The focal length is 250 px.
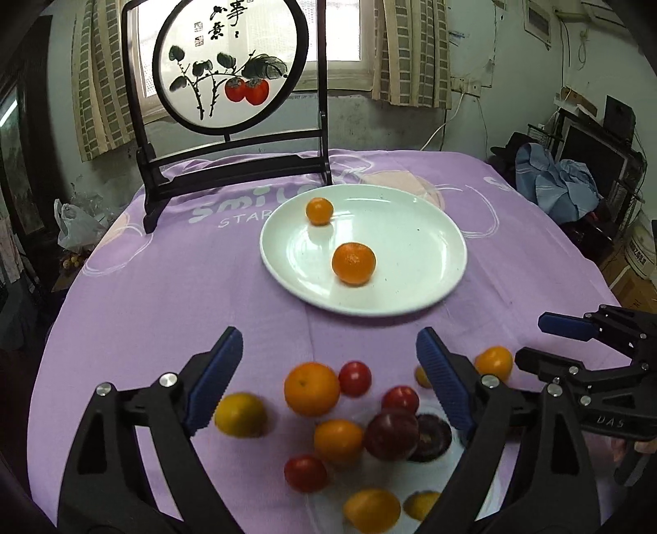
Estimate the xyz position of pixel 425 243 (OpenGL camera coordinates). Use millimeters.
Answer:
(132, 22, -325)

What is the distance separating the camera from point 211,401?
0.073m

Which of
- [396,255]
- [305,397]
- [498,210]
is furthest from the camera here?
[498,210]

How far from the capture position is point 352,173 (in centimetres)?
47.6

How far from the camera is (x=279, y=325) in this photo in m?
0.240

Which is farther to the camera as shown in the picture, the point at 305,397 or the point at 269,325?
the point at 269,325

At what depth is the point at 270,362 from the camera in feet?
0.693

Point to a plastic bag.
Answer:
(75, 226)

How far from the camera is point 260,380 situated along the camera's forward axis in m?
0.198

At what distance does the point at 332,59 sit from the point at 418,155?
68.8cm

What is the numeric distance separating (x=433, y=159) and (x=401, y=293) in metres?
0.408

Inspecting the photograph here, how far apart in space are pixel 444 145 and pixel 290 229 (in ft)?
3.471

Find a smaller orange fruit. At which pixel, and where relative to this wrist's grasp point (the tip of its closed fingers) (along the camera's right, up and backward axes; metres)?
(320,211), offset (-0.010, 0.101, -0.212)

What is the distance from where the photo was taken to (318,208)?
341 millimetres

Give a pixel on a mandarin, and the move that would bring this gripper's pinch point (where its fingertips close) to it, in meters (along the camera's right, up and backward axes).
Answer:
(352, 262), offset (0.025, 0.033, -0.122)

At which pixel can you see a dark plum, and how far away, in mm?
(393, 433), 124 mm

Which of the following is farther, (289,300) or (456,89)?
(456,89)

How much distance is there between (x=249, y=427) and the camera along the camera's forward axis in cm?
14.8

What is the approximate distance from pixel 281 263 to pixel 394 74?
2.531 feet

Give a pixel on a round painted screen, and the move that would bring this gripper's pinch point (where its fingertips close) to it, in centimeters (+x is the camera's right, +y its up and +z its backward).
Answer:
(229, 66), offset (-15.4, 33.7, -15.4)

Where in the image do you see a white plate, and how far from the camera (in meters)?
(411, 246), 0.321 meters

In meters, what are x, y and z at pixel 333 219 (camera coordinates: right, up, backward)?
(0.008, 0.060, -0.364)

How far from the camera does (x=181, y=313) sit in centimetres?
24.6
